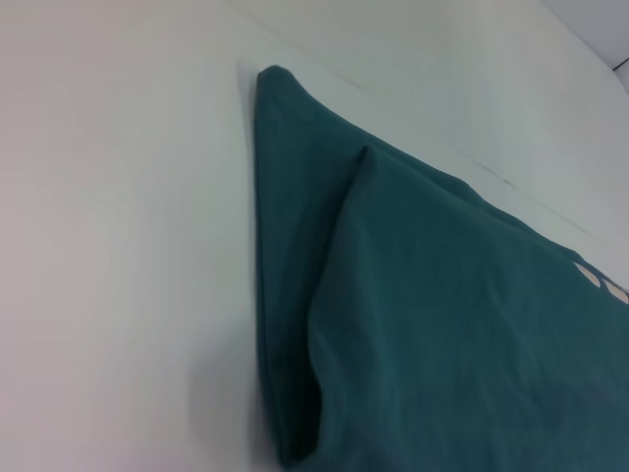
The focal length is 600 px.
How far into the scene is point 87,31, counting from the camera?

Roughly 278 millimeters

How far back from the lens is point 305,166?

Roughly 324 millimeters

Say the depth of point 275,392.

Roughly 236 millimeters

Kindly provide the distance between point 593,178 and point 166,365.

Roughly 625 millimeters

